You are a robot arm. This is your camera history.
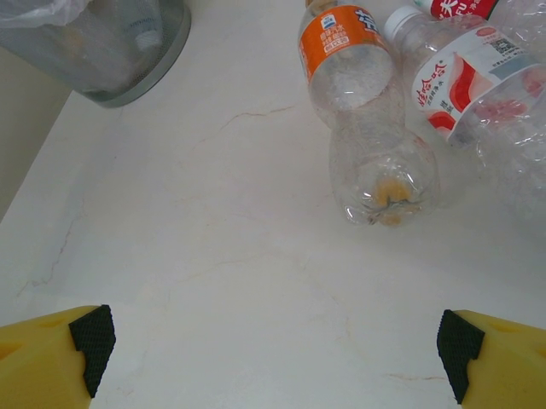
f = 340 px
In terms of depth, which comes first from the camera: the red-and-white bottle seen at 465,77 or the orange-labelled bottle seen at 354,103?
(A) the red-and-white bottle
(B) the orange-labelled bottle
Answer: (A)
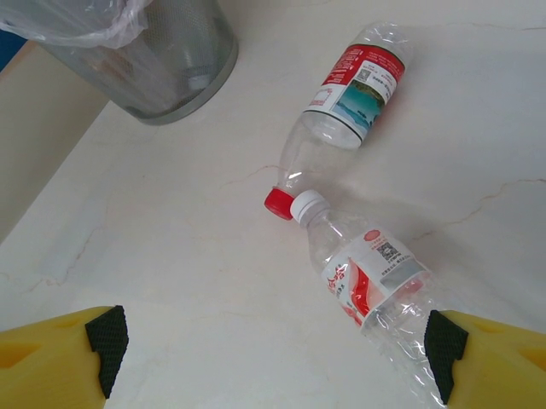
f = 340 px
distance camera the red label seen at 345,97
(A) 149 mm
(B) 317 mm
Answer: (B)
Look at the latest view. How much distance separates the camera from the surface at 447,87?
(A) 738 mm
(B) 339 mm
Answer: (B)
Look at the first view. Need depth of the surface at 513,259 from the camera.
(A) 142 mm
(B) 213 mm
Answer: (B)
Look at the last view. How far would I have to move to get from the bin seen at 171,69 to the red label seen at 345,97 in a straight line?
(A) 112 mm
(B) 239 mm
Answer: (B)
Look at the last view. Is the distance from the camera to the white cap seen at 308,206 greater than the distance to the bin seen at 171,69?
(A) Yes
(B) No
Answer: (B)
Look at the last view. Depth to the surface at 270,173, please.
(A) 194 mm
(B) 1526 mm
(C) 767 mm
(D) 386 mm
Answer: (D)
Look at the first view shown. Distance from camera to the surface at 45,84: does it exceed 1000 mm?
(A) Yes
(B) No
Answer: (B)
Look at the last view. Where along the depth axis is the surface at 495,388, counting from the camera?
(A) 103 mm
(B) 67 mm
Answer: (B)
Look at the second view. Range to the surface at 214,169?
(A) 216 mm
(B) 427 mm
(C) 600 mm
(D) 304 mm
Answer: (B)
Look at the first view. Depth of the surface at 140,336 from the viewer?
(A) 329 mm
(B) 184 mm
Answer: (A)
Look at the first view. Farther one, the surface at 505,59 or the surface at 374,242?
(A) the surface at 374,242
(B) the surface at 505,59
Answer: (A)
